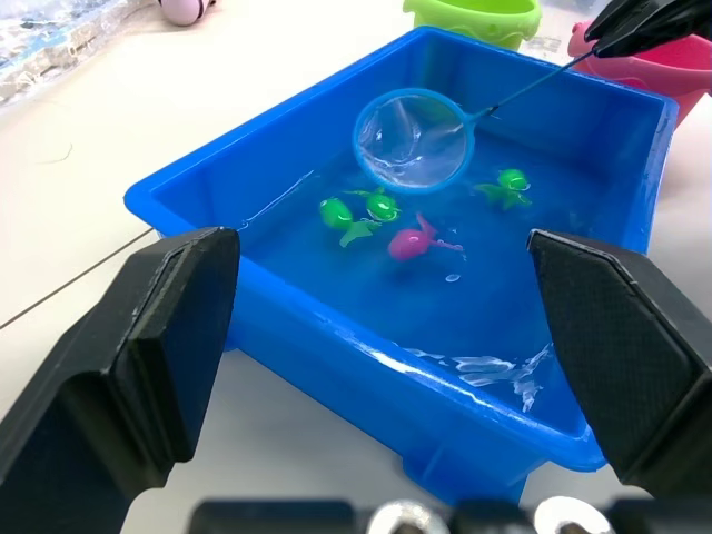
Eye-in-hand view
(1) Taking depth into account, what's the distance between the surface at 209,149 and the surface at 550,218?
A: 0.208 m B: 0.420 m
Solution: A
(2) So which is further, the surface at 670,483 or the surface at 402,201?
A: the surface at 670,483 B: the surface at 402,201
Solution: B
(3) Looking at this photo, what's the depth of the surface at 302,318?
A: 0.132 m B: 0.084 m C: 0.033 m D: 0.053 m
Solution: A
